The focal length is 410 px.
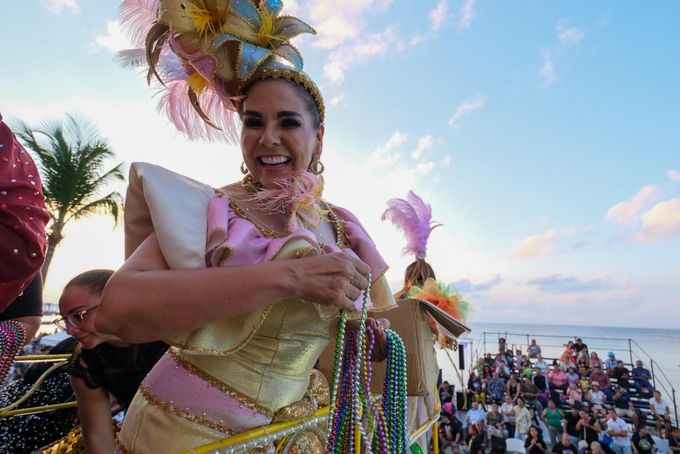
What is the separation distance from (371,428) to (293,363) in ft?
1.30

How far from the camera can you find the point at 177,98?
2.07 m

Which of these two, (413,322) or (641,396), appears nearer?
(413,322)

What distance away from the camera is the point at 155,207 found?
1.16 meters

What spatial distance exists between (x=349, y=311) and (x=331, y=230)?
54cm

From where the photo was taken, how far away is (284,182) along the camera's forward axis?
159 cm

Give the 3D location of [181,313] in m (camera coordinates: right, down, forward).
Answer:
(-0.40, 0.22, 1.05)

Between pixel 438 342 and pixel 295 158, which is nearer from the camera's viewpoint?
pixel 295 158

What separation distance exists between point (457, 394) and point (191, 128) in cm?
1612

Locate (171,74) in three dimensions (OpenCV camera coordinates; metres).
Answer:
(-0.81, -0.74, 2.00)

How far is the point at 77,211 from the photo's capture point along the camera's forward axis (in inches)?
536

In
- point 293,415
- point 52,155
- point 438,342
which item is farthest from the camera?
point 52,155

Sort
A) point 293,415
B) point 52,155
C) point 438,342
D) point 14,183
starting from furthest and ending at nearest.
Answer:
point 52,155 → point 438,342 → point 293,415 → point 14,183

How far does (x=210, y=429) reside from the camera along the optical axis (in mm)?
1329

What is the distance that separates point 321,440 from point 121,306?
1008mm

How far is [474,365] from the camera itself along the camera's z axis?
17.6m

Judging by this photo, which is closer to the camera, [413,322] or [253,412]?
[253,412]

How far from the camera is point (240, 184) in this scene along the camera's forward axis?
5.43ft

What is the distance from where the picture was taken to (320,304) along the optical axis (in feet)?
4.13

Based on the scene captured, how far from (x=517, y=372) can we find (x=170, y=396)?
17954 mm

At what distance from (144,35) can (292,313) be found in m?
1.60

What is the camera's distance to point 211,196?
1359 millimetres

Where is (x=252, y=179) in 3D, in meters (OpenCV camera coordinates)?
(-0.36, -0.20, 1.69)
